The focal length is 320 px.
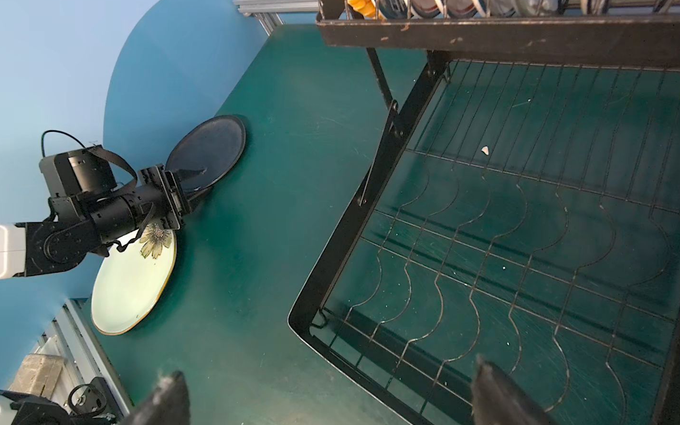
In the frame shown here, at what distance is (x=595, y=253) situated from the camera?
1.040 feet

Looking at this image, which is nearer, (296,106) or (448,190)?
(448,190)

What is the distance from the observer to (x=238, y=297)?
46.3cm

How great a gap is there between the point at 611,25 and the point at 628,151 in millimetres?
264

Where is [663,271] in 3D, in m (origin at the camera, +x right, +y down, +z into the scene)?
(0.274, 0.047, 0.293)

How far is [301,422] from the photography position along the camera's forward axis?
0.361m

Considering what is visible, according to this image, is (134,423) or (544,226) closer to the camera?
(134,423)

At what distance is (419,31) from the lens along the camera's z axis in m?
0.193

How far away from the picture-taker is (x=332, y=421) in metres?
0.348

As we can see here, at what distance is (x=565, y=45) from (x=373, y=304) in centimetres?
29.1

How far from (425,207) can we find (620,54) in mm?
263

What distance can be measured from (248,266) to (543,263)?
37.0 centimetres

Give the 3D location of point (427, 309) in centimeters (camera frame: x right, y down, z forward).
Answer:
(9.3, 9.6, 35.6)

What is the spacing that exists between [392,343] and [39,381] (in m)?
0.591

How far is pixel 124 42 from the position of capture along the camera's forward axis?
1.839 feet

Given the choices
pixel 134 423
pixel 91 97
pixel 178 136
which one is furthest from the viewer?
pixel 178 136

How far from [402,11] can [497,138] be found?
0.255m

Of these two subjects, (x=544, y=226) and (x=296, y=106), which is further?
(x=296, y=106)

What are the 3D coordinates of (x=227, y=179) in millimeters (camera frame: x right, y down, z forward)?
(-210, -58, 583)

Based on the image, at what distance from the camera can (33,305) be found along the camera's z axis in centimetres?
58.2

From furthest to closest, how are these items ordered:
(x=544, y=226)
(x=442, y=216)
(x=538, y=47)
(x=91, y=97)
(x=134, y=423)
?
(x=91, y=97)
(x=442, y=216)
(x=544, y=226)
(x=538, y=47)
(x=134, y=423)

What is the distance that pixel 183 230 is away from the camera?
0.573m

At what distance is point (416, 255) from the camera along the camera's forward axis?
1.259 feet
